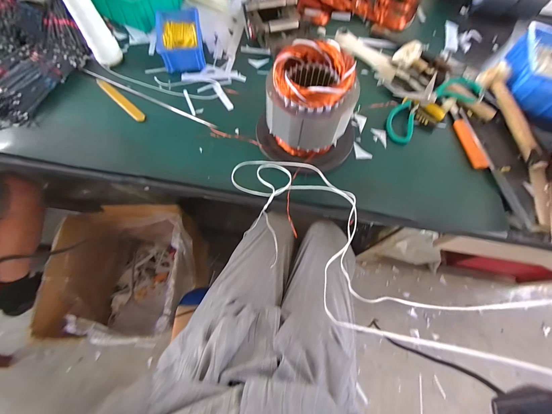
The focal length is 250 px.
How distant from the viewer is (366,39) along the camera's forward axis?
645 millimetres

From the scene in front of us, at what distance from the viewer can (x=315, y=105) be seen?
15.14 inches

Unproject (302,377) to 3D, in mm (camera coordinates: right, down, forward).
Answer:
(42, 272, 392)

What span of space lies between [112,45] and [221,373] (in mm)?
713

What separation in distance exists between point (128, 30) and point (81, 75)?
183 millimetres

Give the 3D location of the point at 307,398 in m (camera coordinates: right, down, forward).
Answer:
(0.040, 0.246, 0.315)

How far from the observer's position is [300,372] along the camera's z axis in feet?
1.306

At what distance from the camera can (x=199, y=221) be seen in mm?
1193

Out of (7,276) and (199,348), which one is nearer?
(199,348)

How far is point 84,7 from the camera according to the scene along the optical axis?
483mm

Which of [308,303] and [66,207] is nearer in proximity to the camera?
[308,303]

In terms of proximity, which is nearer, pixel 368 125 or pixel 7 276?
pixel 368 125

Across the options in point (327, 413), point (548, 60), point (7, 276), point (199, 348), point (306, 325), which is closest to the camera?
point (327, 413)

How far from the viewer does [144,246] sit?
99.8cm

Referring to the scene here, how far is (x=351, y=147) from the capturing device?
19.29 inches

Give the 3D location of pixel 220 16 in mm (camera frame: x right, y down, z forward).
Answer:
(-159, -541, 697)

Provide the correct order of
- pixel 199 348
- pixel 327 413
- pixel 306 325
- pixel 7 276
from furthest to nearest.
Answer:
pixel 7 276 > pixel 306 325 > pixel 199 348 > pixel 327 413

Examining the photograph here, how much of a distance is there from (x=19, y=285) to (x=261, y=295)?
39.39 inches

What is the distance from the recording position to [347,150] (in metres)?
0.486

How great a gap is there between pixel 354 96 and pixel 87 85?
0.589 m

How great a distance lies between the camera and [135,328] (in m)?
0.980

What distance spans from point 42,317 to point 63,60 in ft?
2.137

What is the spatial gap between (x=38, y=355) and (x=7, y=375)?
117 mm
